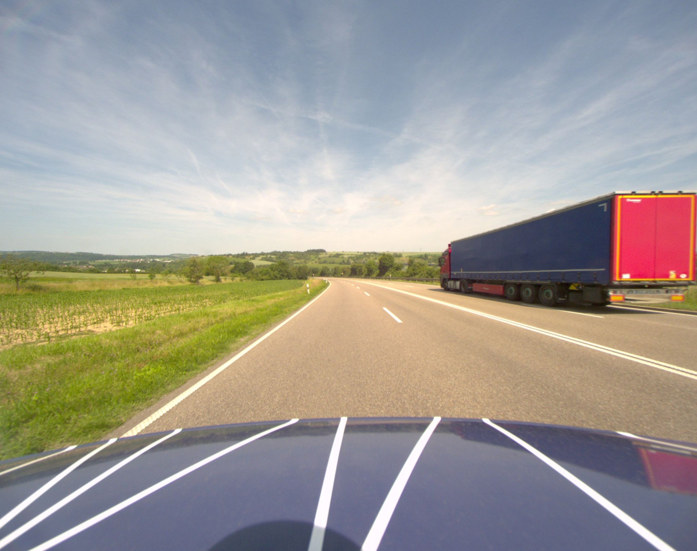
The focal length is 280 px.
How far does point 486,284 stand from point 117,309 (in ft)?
72.7

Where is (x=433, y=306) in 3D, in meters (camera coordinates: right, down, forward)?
(4.18, 1.53, 13.65)

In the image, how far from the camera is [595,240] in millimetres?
9579

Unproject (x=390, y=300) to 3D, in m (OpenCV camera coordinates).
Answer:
(2.59, 1.57, 17.26)

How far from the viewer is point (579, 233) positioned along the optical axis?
1026cm

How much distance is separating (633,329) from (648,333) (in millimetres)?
474

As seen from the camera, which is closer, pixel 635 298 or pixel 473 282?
pixel 635 298

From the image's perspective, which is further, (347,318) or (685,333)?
(347,318)

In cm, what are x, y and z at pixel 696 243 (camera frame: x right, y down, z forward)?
(869, -80, 707)

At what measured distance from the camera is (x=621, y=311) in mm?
8980

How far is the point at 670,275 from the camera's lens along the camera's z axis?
24.2 ft

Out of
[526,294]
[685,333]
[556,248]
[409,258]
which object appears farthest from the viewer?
[409,258]

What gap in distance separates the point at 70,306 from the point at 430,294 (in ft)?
80.5

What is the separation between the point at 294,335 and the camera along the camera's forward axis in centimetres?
792

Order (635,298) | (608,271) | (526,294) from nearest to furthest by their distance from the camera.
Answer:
(635,298) → (608,271) → (526,294)

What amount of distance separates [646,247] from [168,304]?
78.2 feet

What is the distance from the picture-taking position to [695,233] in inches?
267

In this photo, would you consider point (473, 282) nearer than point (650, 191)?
No

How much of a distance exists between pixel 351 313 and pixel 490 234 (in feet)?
33.3

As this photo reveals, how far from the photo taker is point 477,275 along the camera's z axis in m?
18.0

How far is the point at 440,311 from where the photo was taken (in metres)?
11.9

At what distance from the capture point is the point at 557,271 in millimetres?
11230

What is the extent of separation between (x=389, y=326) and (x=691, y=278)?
758 cm
